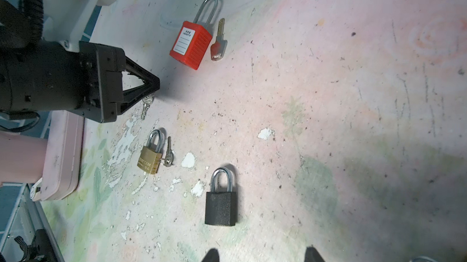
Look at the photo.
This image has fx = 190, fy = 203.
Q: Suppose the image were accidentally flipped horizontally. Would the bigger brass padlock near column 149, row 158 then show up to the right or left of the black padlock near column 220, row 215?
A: right
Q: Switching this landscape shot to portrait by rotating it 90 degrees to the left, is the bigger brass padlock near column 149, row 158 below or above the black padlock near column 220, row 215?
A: below
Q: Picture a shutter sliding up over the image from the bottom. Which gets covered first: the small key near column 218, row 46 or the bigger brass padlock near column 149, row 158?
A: the bigger brass padlock
